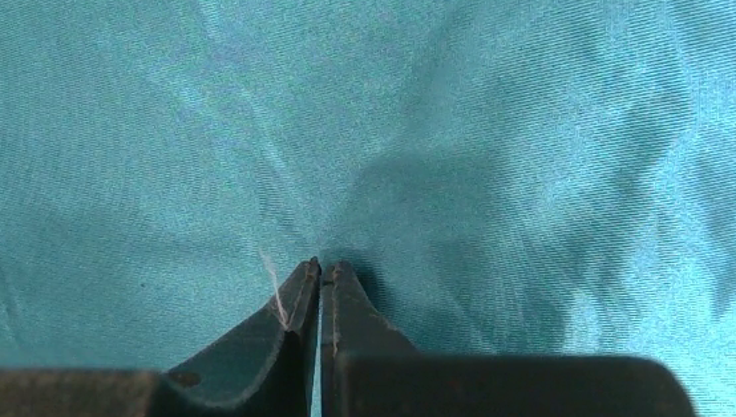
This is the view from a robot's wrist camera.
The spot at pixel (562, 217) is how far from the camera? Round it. Maybe 13 centimeters.
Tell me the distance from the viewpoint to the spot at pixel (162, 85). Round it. It's 15 centimeters away.
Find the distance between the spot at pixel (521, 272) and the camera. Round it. Around 14 centimeters.
